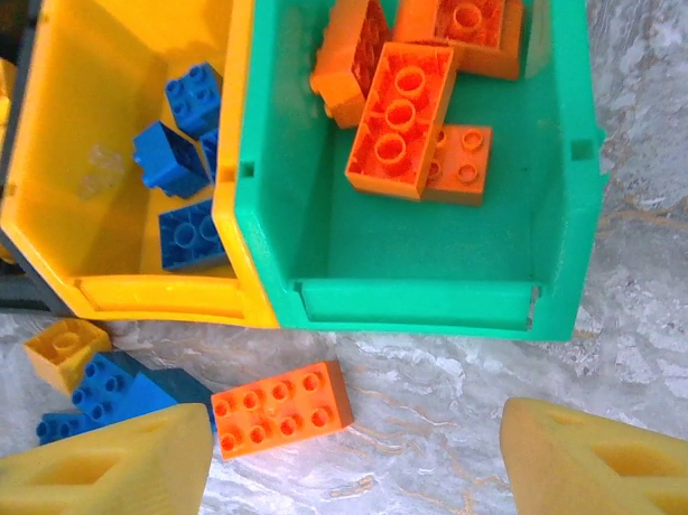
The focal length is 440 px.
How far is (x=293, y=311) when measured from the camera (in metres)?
0.188

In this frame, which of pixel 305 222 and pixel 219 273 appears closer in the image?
pixel 305 222

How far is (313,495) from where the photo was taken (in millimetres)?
213

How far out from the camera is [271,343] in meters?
0.234

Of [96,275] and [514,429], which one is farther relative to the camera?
[96,275]

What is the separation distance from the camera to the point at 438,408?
202mm

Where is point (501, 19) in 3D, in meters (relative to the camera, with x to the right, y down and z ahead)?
(0.071, -0.108, 0.195)

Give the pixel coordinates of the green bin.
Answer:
[328,268]

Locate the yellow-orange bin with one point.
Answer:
(103, 77)

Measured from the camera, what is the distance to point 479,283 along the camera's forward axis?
0.163 meters

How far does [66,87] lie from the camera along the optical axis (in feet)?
0.721

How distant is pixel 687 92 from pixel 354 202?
0.525 feet

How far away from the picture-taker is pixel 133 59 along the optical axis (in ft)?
0.857

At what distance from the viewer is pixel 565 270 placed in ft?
0.467

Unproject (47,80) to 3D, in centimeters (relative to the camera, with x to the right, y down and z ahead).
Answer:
(-14.3, -8.6, 21.1)

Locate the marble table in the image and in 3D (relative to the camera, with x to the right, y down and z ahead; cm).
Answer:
[440,436], at (4.5, 8.2, 20.0)

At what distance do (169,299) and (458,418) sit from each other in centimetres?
14.7

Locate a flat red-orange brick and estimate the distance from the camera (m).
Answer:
(282, 408), 0.205 m

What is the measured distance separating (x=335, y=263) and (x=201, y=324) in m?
0.088

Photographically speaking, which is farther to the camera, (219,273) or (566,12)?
(219,273)

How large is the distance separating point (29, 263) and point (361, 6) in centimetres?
20.4
